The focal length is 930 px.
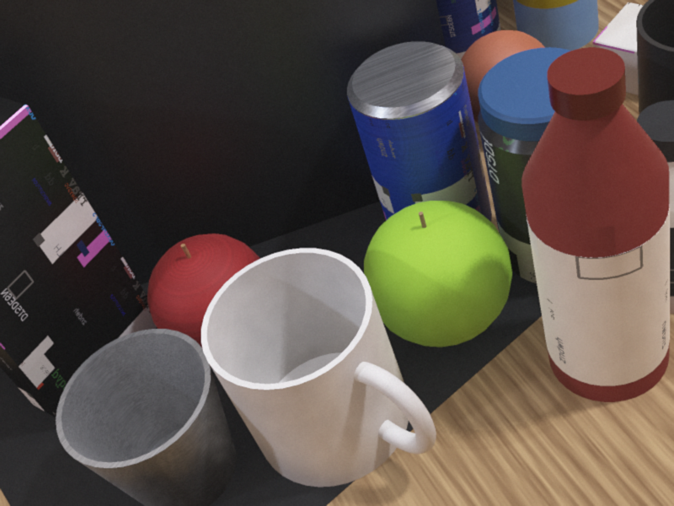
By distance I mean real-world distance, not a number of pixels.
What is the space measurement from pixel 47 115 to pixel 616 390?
0.346 m

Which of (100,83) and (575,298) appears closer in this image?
(575,298)

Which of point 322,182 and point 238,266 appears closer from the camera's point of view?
point 238,266

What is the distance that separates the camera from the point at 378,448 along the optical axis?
1.576 ft

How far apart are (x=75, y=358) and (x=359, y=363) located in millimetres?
201

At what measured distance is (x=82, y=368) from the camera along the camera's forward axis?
1.598 feet

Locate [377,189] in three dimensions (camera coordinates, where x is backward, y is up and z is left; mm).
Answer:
(-556, 38, -25)

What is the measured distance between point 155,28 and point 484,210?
8.71 inches

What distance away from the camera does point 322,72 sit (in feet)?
1.797

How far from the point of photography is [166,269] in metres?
0.536

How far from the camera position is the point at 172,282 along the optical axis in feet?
1.737

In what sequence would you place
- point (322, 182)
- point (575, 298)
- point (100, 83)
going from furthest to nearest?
point (322, 182), point (100, 83), point (575, 298)

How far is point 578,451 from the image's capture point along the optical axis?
0.466m

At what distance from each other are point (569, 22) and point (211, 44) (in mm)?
282

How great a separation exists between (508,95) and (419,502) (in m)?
0.210

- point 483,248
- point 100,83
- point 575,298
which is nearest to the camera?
point 575,298

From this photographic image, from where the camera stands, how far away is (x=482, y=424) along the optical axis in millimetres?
491

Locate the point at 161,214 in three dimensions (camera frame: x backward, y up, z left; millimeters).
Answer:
(-594, 25, 113)

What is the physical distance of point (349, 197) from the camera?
619 millimetres

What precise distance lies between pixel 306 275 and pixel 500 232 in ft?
0.396

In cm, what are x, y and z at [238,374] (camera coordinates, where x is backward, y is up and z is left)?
(-49.7, -6.5, 5.3)

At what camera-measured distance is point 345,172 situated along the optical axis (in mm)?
603

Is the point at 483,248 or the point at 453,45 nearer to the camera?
the point at 483,248
